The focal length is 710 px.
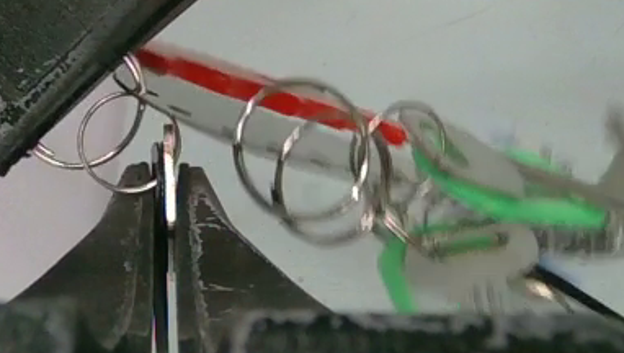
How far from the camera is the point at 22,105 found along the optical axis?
105mm

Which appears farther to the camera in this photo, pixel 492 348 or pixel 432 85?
pixel 432 85

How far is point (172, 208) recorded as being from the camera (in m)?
0.116

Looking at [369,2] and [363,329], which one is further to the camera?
[369,2]

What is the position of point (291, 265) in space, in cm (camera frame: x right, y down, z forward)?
(-1.7, 6.3, 52.4)

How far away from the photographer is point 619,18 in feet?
1.302

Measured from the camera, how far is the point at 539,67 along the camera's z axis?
16.64 inches

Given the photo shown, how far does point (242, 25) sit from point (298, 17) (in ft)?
0.223

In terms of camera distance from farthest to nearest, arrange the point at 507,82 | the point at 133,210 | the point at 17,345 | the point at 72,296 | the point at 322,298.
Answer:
1. the point at 322,298
2. the point at 507,82
3. the point at 133,210
4. the point at 72,296
5. the point at 17,345

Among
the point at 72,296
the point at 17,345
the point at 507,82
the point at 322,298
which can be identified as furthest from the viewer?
the point at 322,298

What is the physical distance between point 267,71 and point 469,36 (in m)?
0.182

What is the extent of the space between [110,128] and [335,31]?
272mm

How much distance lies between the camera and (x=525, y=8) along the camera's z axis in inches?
17.09

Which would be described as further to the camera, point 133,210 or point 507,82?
point 507,82

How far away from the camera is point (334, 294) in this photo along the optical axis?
1.625 ft

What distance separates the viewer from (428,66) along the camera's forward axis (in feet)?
1.554

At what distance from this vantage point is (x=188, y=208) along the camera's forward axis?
4.52 inches

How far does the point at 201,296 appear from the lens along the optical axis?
0.082 meters

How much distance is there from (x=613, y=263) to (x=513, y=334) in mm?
372

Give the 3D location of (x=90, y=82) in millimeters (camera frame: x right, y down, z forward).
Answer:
(-36, -15, 108)

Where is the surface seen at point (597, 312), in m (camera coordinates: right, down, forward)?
(0.136, 0.065, 0.385)

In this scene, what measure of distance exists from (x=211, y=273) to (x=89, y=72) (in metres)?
0.040

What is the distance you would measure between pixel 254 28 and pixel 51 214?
0.893 feet
